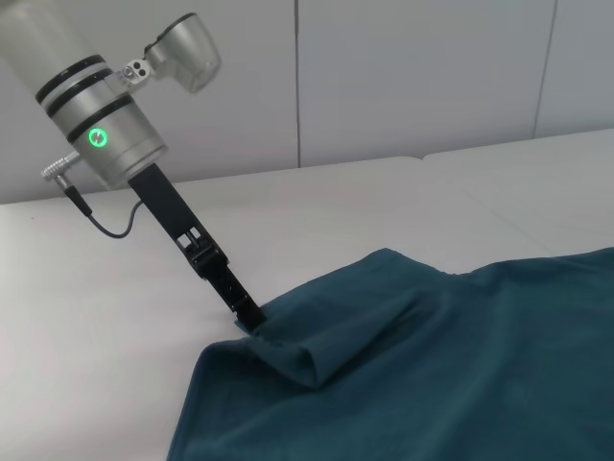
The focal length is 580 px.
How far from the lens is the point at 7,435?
1.316 ft

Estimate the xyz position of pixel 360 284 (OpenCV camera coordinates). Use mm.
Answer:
(45, 51, 554)

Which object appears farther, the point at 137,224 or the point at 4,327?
the point at 137,224

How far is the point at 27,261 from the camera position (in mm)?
612

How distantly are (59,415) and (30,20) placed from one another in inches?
10.49

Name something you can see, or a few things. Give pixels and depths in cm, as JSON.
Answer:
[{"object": "wall", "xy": [384, 67], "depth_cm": 80.9}, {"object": "blue shirt", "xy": [460, 365], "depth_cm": 45.2}]

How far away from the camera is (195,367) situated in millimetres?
441

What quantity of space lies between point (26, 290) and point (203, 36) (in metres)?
0.32

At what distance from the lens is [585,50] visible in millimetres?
882

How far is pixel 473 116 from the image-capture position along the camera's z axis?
88.9 cm

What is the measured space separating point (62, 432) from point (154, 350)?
0.10m

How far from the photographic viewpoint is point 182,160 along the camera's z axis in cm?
79.9

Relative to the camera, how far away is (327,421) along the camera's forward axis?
403 millimetres

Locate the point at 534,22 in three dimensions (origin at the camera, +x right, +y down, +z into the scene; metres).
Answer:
(0.315, -0.298, 0.836)

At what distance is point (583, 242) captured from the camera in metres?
0.63

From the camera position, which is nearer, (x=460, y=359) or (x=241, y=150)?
(x=460, y=359)

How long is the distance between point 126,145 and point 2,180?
1.473 ft

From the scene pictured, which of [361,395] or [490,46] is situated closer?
[361,395]
